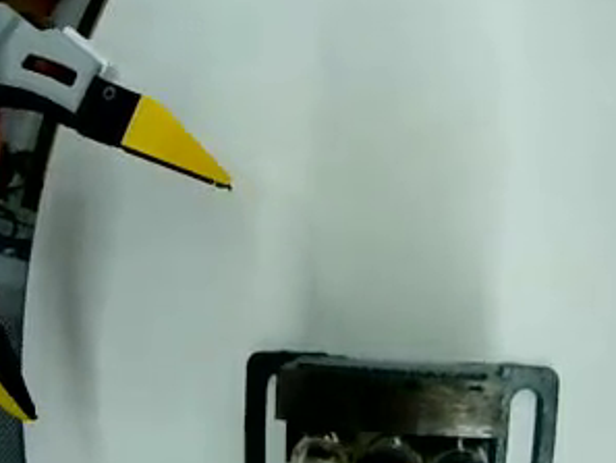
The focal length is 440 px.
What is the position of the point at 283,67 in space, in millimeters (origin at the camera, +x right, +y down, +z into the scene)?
(-16, -91, 233)

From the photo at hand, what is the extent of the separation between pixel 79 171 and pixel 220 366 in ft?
0.54

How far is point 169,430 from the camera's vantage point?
0.20 metres

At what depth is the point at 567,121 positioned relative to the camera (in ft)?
0.59

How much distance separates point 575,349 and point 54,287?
0.29 metres

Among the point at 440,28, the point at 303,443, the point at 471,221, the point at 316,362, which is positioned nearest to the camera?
the point at 303,443

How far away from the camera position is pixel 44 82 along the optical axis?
0.14 metres

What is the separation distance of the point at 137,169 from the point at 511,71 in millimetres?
213

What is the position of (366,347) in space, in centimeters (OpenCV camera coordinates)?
(2.5, 5.0, 18.4)

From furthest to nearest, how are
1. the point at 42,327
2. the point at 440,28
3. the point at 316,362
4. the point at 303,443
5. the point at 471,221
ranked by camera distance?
the point at 42,327 → the point at 440,28 → the point at 471,221 → the point at 316,362 → the point at 303,443

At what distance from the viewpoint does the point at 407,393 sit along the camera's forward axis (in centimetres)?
13.4

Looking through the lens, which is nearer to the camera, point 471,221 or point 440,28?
point 471,221

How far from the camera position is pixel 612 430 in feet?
0.47

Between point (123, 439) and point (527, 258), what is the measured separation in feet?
0.75

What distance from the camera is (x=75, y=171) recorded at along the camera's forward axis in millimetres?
265

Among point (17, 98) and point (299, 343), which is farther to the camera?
point (299, 343)

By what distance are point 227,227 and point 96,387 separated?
12.2 cm

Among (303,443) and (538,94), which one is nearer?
(303,443)

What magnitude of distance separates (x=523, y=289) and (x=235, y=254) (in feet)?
0.44

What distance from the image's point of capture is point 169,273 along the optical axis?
223mm

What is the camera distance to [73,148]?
27.2cm

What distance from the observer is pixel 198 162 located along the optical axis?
6.32 inches

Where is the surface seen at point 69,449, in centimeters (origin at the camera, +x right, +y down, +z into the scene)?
(-15.3, 12.9, 22.0)
